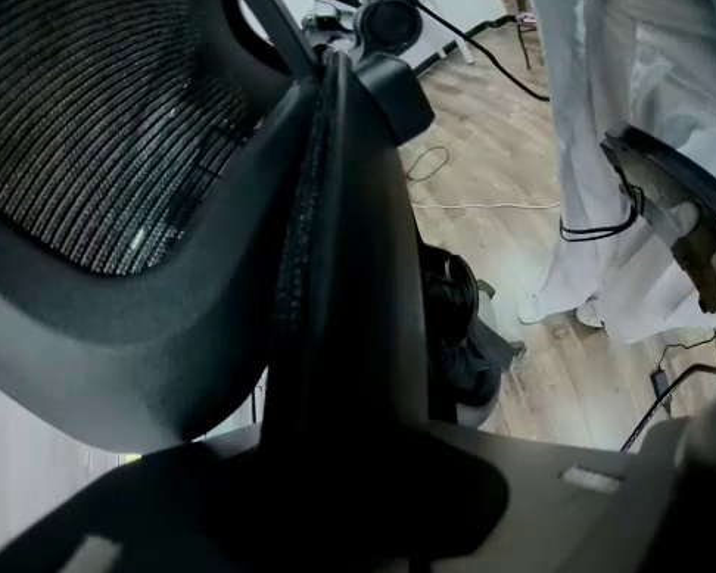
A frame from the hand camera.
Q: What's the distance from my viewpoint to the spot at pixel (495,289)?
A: roughly 94.5 centimeters
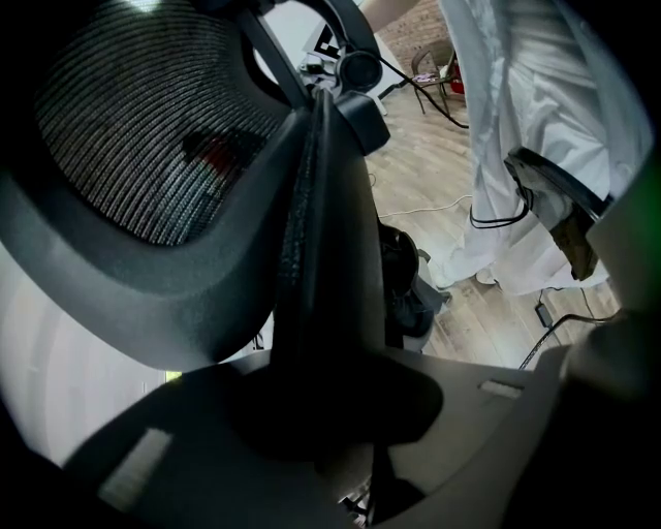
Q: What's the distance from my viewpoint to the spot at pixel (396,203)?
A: roughly 123.8 centimeters
